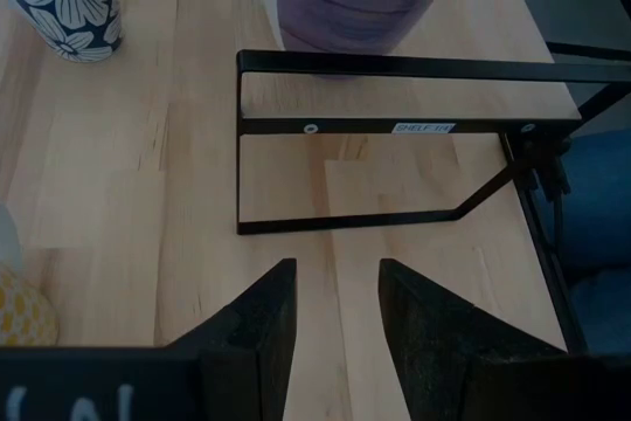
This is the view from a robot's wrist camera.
How much reach is still needed along the approach axis to get level with the blue floral mug? Report lengths in cm. Roughly is fine. 24 cm.
The gripper should point straight at the blue floral mug. How far must it move in each in-plane direction? Report lengths in cm. Roughly is fine. 20 cm to the left, 10 cm up.
